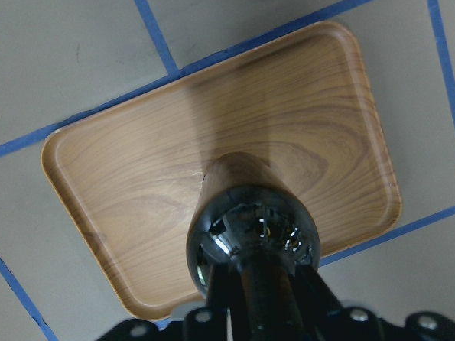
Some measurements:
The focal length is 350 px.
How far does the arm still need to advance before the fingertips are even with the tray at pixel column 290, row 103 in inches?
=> Roughly 7.5 inches
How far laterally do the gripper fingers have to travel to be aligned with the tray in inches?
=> 1.5 inches right
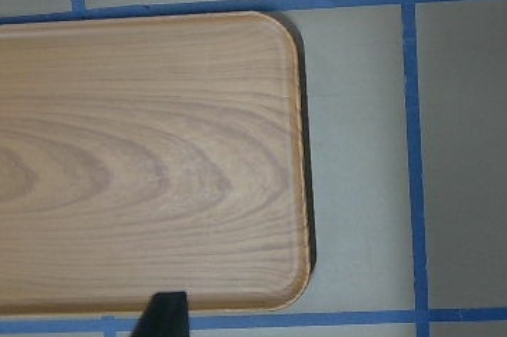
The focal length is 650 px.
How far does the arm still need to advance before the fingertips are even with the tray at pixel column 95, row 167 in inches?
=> Roughly 13.1 inches
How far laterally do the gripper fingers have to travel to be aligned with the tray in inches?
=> 7.7 inches left
